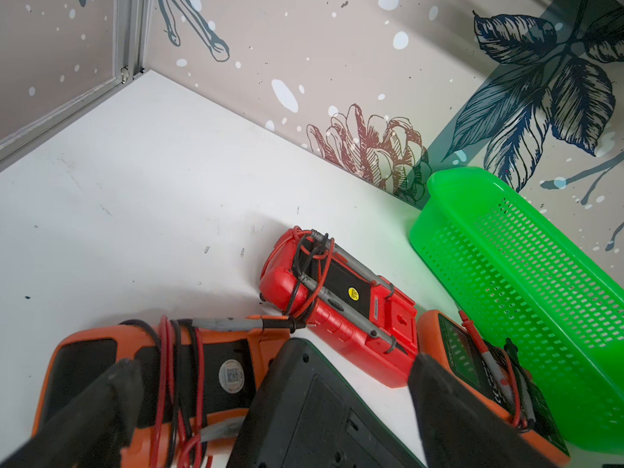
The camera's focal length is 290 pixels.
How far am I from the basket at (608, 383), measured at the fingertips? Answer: 40.0 cm
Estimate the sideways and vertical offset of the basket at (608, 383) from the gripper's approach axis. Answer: Right 33.2 cm, down 19.0 cm
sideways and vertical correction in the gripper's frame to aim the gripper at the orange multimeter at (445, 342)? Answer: Right 17.4 cm, down 16.4 cm
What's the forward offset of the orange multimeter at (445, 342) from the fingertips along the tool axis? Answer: 14.2 cm
